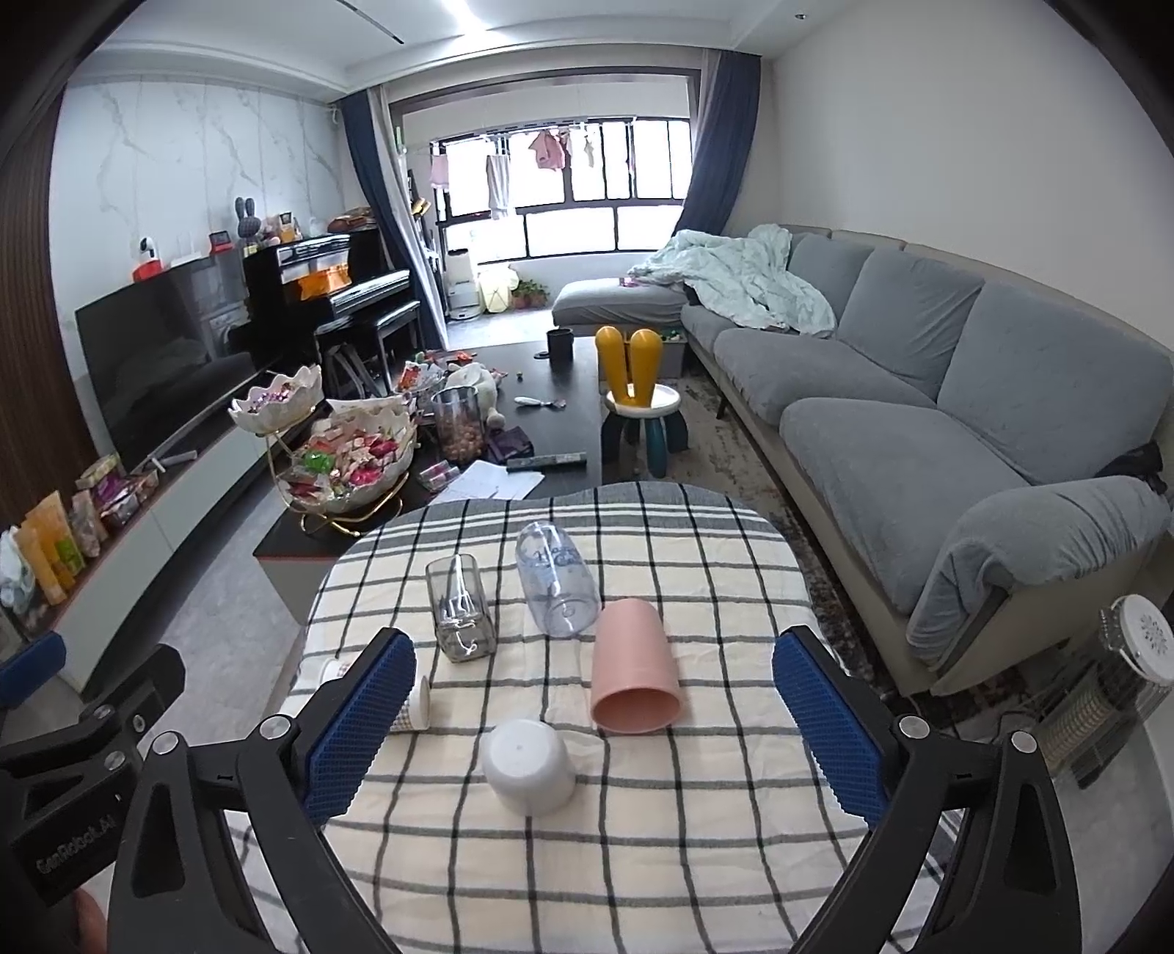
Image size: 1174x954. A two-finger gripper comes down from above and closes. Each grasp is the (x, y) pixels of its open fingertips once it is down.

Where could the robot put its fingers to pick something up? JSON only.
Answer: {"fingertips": [[580, 663], [682, 657]]}

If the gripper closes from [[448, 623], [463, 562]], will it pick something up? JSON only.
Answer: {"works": false, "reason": "finger_hits_object"}

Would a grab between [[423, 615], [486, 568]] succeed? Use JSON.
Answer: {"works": true}

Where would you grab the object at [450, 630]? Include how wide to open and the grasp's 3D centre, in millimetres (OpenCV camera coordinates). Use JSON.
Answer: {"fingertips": [[426, 614], [495, 596]], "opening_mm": 74, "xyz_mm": [-133, 101, 432]}

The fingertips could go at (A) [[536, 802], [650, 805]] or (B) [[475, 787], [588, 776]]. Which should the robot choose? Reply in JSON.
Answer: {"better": "B", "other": "finger_hits_object"}

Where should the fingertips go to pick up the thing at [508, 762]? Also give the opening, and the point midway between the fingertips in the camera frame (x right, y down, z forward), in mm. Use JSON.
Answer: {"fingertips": [[478, 790], [579, 746]], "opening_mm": 86, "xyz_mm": [-49, 202, 301]}

